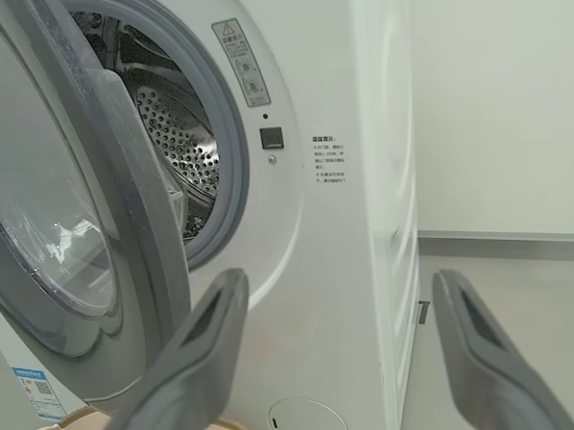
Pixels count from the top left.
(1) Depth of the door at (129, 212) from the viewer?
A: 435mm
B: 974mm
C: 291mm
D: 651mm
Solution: C
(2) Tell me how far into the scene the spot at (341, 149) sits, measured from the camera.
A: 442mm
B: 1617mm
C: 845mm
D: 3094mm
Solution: A
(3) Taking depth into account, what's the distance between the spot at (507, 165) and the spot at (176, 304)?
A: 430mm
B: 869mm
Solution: B
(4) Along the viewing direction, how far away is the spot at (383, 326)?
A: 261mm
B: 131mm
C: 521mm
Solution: C
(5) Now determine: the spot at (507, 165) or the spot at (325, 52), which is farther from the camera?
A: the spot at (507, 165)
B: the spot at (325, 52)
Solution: A
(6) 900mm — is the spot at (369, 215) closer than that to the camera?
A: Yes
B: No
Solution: A
